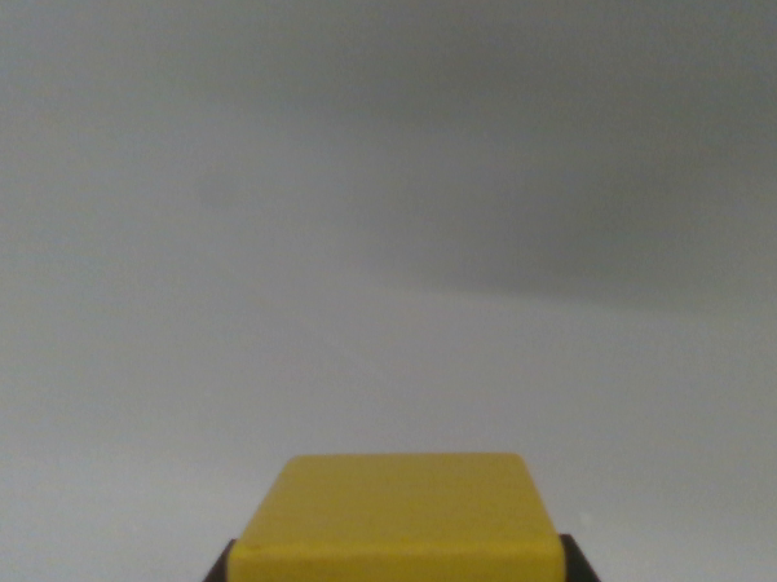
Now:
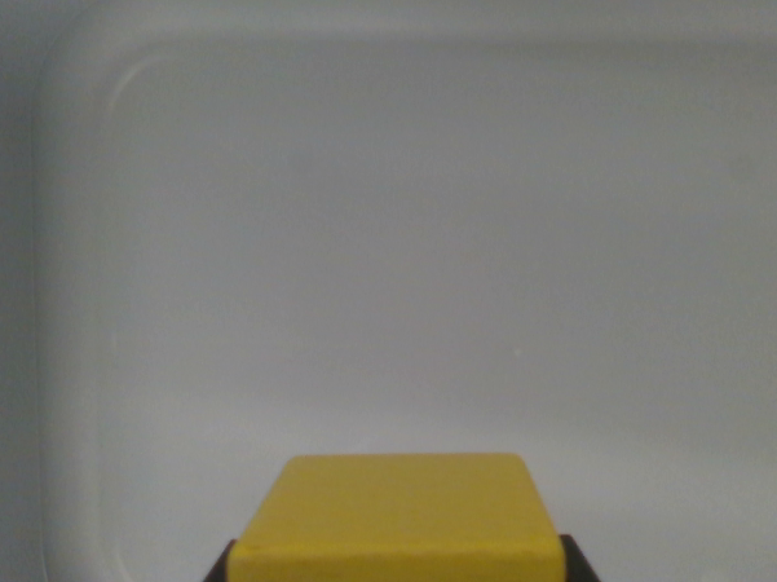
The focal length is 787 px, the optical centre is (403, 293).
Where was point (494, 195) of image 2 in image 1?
[546, 253]
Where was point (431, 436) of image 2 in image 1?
out of view
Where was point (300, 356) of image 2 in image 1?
[211, 522]
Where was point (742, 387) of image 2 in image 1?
out of view
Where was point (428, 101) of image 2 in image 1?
[431, 87]
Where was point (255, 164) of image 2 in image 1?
[130, 196]
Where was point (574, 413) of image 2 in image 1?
out of view
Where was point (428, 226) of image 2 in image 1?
[431, 305]
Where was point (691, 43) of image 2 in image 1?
out of view
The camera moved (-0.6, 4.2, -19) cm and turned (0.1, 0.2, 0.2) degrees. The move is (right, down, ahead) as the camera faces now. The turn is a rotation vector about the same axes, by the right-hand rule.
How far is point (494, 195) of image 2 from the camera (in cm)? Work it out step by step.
Same point in image 1: (546, 253)
Lens distortion: small
Corrected for the turn = (546, 253) rotated by (-0.1, -0.2, -0.2) degrees = (543, 254)
Parallax in y = 254 − 195 = 59 px
Pixels from centre = 254 − 293 = -39 px
Depth = (focal length × move down − pixels from centre × move ahead) / parallax = (787 × 4.2 − (-39) × (-19)) / 59 = (3305.4 − 741) / 59 = 2564.4 / 59 = 43.5 cm
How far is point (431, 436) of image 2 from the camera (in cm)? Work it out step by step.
Same point in image 1: out of view, so can't triangulate
Depth ≈ 46.1 cm
